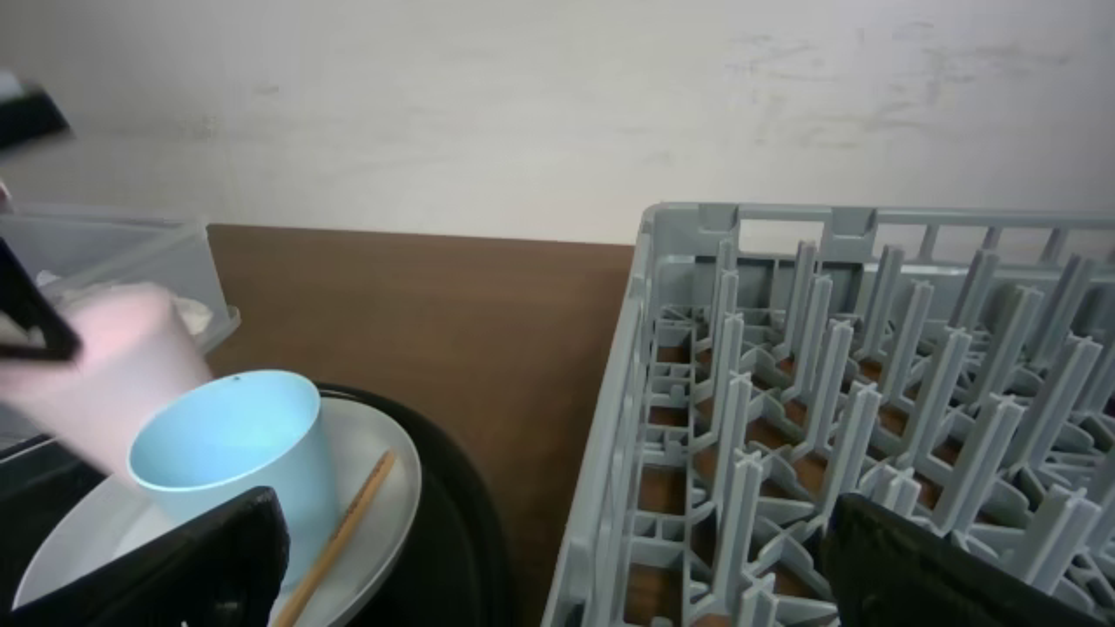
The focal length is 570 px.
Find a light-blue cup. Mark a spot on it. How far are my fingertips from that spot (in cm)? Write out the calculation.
Where the fingertips would meet: at (551, 519), depth: about 9.5 cm
Light-blue cup: at (234, 441), depth: about 28.4 cm
Ahead = object depth - fingertip depth = 28.4 - 9.5 = 18.9 cm
Right of the fingertips: about -16.1 cm
Down from the fingertips: about 3.1 cm
Straight-line distance = sqrt(ahead^2 + right^2 + down^2) = sqrt(18.9^2 + (-16.1)^2 + 3.1^2) = 25.0 cm
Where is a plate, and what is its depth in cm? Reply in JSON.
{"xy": [114, 521], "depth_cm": 30.7}
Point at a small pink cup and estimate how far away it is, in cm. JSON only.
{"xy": [91, 399], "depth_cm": 25.4}
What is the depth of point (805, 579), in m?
0.254
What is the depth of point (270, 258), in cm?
65.1
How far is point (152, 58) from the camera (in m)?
0.671
